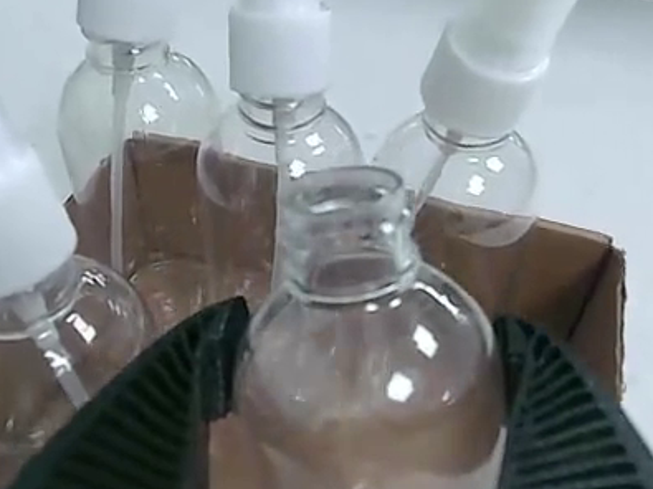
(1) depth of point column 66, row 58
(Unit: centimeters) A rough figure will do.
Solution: ~36 centimeters.
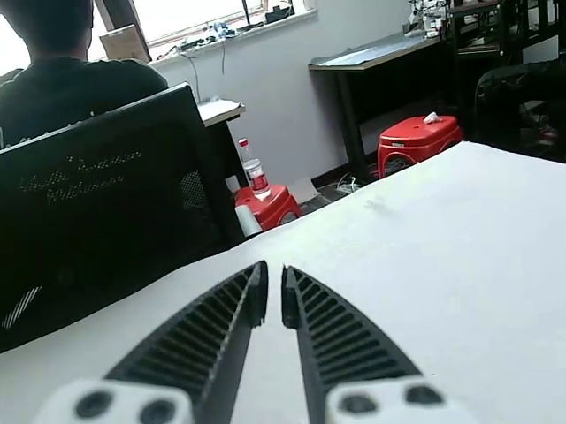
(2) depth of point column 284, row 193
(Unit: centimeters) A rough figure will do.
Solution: ~137 centimeters.
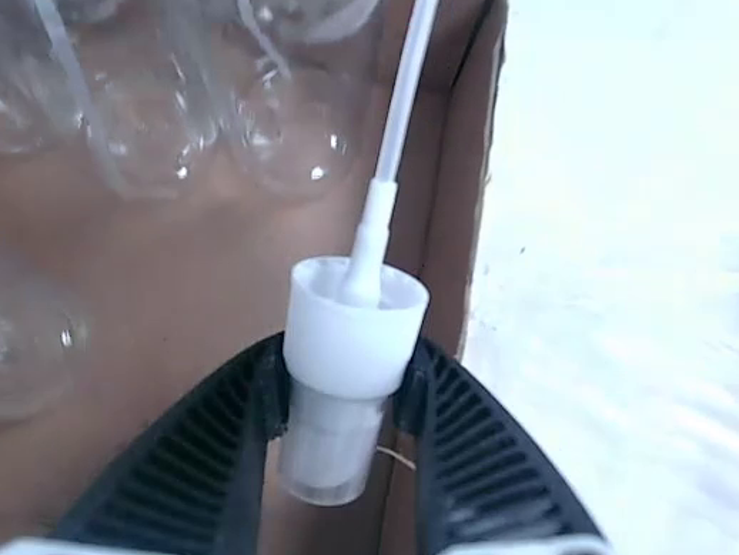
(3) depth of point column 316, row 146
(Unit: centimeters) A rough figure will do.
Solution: ~21 centimeters.
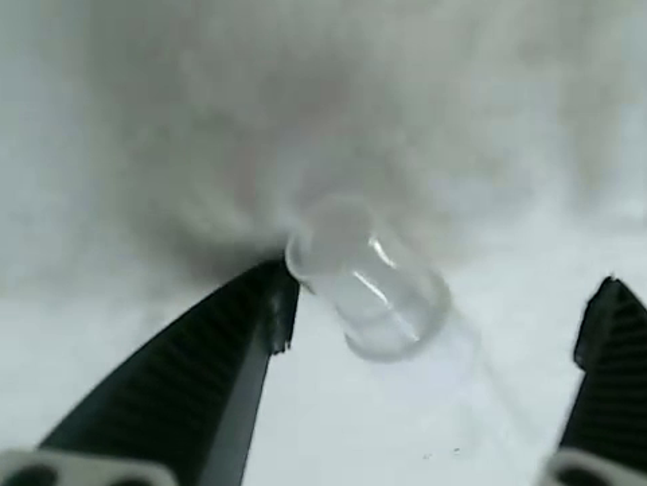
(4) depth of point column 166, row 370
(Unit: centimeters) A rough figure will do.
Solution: ~10 centimeters.
